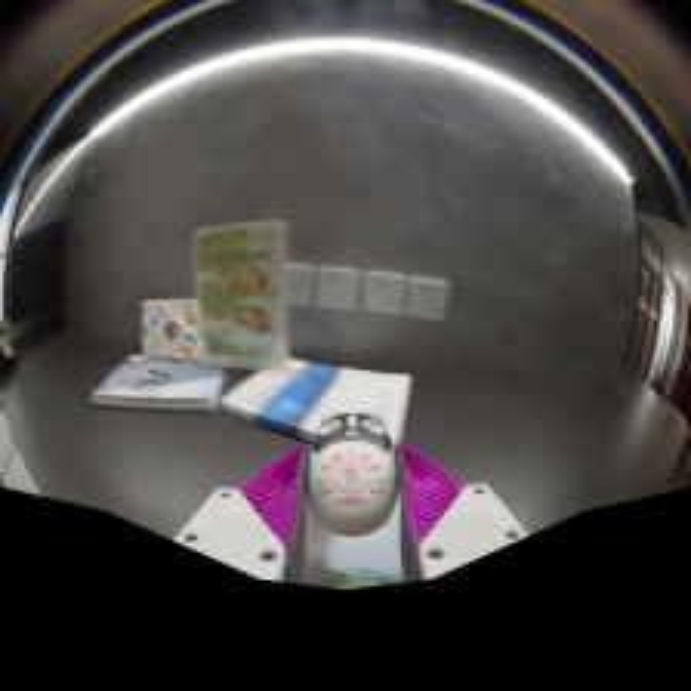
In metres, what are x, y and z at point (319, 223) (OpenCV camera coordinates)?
(-0.059, -0.266, 0.550)

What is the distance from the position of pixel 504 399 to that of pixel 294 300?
21.47 inches

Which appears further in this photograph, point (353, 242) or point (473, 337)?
point (473, 337)

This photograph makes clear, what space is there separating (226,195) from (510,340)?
0.803m

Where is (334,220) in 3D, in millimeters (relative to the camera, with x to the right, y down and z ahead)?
(-25, -271, 546)

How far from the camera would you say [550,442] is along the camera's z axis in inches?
15.18

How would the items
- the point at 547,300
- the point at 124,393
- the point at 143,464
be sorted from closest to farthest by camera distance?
the point at 143,464 < the point at 124,393 < the point at 547,300

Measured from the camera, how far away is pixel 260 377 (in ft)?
1.713

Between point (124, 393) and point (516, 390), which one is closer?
point (124, 393)

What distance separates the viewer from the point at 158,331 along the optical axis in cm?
58.5

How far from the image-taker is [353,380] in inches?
21.19

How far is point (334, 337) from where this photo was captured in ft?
2.070

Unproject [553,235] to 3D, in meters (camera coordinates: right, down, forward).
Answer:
(0.563, -0.295, 0.517)

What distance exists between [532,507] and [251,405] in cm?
47.2

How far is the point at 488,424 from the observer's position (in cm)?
45.9

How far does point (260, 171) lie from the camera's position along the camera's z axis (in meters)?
0.510

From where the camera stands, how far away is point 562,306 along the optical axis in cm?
57.6

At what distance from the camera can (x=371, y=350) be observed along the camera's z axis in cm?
63.8

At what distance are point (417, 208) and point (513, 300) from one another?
13.03 inches

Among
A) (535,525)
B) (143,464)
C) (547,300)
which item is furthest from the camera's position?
(547,300)

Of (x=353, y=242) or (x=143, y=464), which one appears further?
(x=353, y=242)

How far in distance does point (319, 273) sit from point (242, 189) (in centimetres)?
28.3

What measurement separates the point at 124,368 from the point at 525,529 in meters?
0.833
